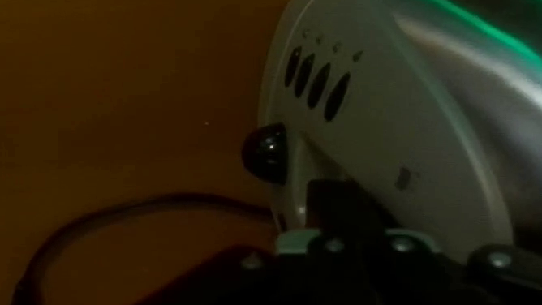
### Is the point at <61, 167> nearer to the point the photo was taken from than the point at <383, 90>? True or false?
false

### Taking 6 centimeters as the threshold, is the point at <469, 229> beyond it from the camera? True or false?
true

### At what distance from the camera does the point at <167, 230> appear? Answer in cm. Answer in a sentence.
Its depth is about 31.8 centimeters.

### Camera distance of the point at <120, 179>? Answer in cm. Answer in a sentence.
I'd estimate 30.1 centimeters.

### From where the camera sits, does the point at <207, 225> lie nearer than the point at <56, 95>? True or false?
false

